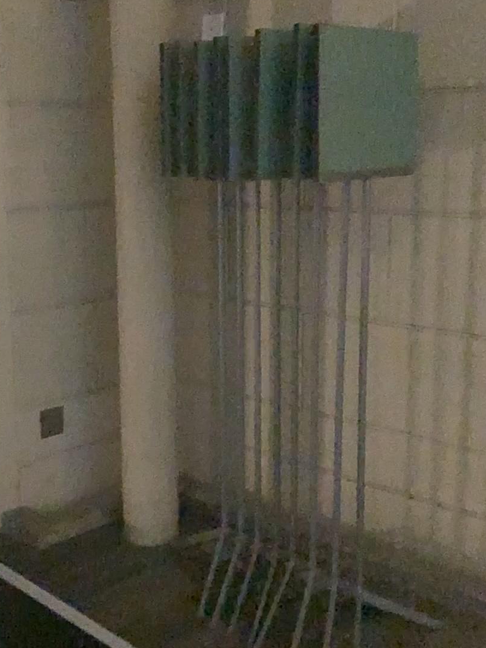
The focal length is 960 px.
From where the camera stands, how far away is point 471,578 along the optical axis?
11.0 ft

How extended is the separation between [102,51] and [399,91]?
1294 millimetres

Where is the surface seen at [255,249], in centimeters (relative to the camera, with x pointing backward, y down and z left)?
(-368, -28, -5)

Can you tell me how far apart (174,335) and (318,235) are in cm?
72

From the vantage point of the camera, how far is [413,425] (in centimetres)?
349

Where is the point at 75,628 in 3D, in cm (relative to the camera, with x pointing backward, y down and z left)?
(-283, 90, 50)

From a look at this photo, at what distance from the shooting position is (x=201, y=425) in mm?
3796

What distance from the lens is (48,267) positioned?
3811mm

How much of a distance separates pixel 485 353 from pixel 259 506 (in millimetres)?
1053

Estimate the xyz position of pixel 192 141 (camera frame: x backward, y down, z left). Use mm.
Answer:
(-2913, -555, 154)

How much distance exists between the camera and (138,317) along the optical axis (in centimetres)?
351

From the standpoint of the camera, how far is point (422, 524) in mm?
3528

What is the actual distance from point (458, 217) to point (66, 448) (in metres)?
1.83

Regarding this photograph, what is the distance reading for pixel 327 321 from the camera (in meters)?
3.63

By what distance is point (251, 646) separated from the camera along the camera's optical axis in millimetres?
2912

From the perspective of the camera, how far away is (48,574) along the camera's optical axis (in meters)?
3.30
